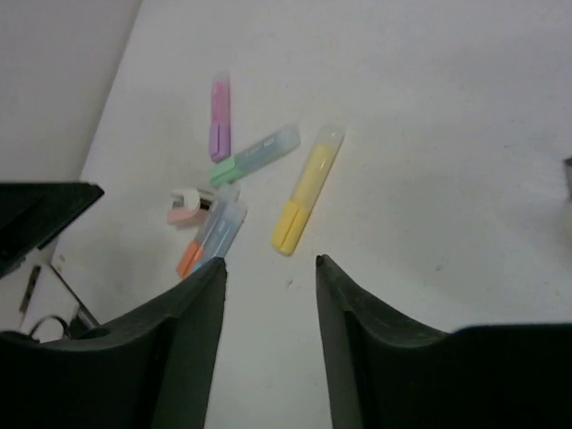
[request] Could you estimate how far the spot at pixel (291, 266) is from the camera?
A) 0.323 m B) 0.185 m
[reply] A
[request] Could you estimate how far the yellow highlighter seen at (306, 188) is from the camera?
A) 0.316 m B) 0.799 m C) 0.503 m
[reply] A
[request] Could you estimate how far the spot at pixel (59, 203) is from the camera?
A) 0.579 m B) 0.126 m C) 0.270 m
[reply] C
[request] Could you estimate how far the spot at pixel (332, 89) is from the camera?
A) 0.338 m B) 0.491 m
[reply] A
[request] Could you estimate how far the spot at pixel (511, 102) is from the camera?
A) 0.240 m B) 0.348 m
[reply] A
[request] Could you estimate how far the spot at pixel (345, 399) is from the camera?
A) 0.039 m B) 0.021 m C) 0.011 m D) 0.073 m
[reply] D
